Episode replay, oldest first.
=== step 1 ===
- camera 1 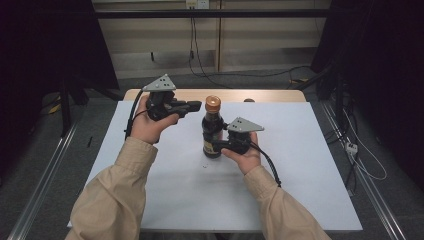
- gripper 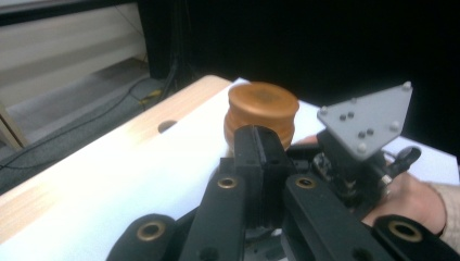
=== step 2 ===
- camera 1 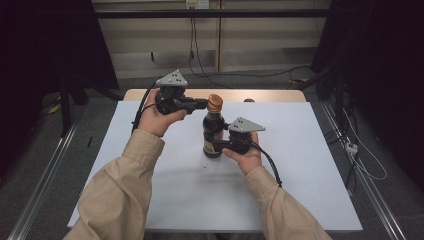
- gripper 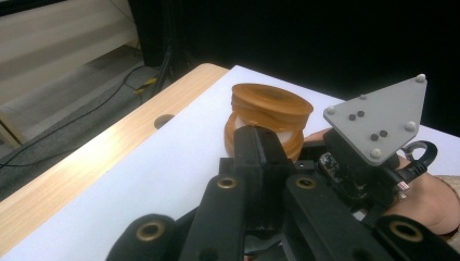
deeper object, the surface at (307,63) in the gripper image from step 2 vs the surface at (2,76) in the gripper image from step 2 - The surface at (2,76) in the gripper image from step 2.
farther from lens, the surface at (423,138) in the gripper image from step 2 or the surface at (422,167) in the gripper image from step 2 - The surface at (423,138) in the gripper image from step 2.
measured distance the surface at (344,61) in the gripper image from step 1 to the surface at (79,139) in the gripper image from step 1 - 1388 millimetres.
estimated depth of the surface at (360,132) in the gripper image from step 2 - 154 millimetres.
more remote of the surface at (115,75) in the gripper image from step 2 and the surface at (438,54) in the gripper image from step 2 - The surface at (115,75) in the gripper image from step 2.
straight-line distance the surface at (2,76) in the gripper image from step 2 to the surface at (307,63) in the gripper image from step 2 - 1370 millimetres.
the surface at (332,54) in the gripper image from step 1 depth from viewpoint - 840 millimetres.
